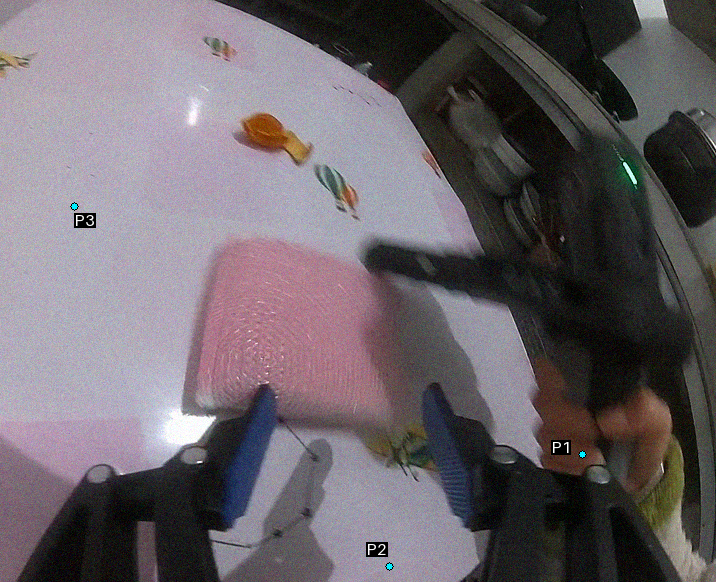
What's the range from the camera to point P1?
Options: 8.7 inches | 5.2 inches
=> 5.2 inches
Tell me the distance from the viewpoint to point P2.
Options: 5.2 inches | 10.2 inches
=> 5.2 inches
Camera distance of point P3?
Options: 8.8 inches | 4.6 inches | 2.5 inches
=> 4.6 inches
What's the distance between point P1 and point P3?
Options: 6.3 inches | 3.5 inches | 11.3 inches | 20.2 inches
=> 11.3 inches
